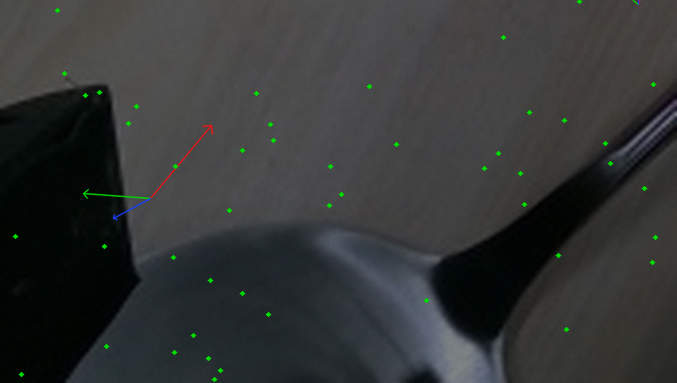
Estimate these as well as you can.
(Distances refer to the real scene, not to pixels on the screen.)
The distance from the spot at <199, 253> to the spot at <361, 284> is 0.031 meters.
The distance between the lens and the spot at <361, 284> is 0.150 meters.
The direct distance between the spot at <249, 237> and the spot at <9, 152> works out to 0.079 meters.
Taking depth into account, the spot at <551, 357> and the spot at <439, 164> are 0.039 meters apart.
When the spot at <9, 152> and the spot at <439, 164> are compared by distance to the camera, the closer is the spot at <9, 152>.
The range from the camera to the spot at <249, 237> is 0.158 meters.
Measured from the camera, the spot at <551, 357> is 0.141 meters away.
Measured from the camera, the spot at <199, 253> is 0.161 meters away.
